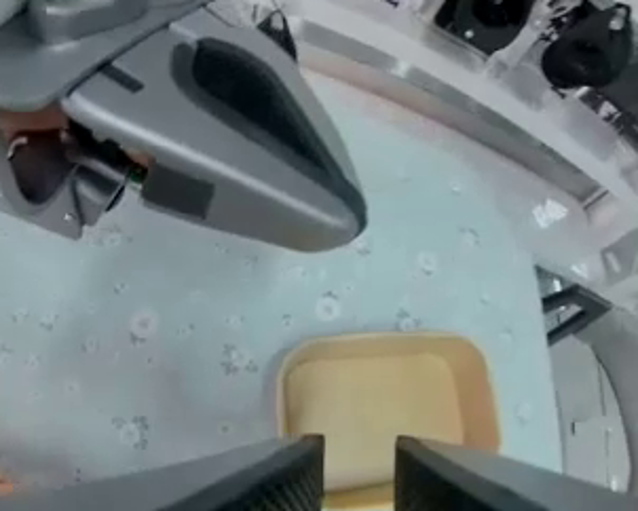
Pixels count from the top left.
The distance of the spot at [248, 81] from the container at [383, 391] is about 239 mm.
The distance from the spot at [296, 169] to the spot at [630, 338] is 664 mm.
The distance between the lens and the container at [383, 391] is 249 mm.
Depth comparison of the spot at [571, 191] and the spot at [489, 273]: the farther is the spot at [571, 191].
